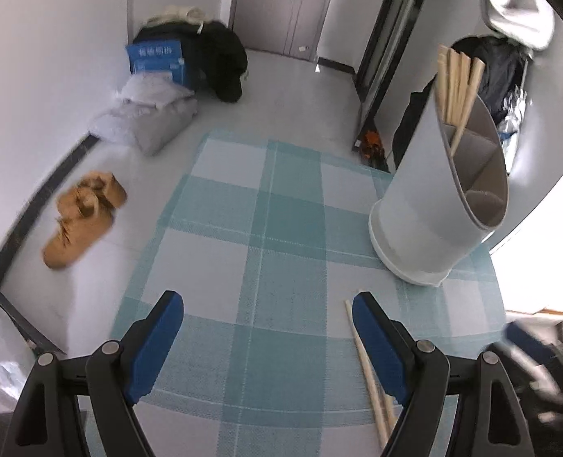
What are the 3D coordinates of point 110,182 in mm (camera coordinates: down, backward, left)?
(-140, -625, 509)

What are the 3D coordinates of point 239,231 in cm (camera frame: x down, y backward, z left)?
(0.3, -22.3, 3.7)

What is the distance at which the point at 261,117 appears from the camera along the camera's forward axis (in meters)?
1.15

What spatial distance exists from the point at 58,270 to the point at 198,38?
1.06m

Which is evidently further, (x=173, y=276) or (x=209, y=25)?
(x=209, y=25)

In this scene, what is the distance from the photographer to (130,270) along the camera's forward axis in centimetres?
58.0

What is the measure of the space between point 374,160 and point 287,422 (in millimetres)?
1086

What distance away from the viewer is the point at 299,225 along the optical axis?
9.62 inches

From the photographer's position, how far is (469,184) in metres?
0.20

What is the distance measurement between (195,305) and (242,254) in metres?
0.06

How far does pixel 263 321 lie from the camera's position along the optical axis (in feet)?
0.59

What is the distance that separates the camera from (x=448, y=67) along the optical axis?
120 millimetres

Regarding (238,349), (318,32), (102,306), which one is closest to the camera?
(238,349)

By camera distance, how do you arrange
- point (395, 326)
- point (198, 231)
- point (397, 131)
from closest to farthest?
1. point (395, 326)
2. point (198, 231)
3. point (397, 131)

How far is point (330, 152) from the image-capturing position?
3.538 ft

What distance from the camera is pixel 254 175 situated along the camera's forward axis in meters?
0.27

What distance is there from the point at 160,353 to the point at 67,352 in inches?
25.07

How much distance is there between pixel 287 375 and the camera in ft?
0.52

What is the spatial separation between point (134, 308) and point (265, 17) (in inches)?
98.44

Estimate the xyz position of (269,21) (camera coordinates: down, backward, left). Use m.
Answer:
(-1.884, -1.725, 0.079)

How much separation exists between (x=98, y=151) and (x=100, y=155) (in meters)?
0.04

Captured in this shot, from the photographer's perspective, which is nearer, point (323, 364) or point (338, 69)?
point (323, 364)

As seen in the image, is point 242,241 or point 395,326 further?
point 242,241
